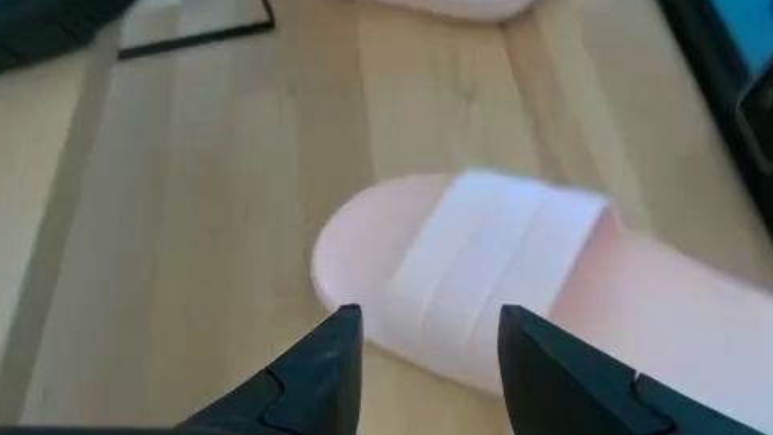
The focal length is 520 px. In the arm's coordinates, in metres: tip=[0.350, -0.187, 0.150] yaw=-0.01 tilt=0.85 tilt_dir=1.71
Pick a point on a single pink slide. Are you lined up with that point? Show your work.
Single pink slide: pixel (496, 281)
Spot straight below the gripper: (451, 433)
Gap right in the image ≈ 0.025 m
Gap up in the image ≈ 0.055 m
Image right, in the arm's axes = (cos(yaw), sin(yaw)) = (cos(-0.01), sin(-0.01)) = (1.000, -0.010)
Image up, in the arm's axes = (-sin(yaw), cos(yaw)) = (0.010, 1.000)
Move = gap right × image right + gap up × image up = 0.025 × (1.000, -0.010) + 0.055 × (0.010, 1.000) = (0.026, 0.055) m
Target = tip + move = (0.350, -0.187) + (0.026, 0.055) = (0.376, -0.132) m
Length of the move = √(0.026² + 0.055²) = 0.061 m
Lined up (within 0.02 m)? 0.061 ≥ 0.02, so no
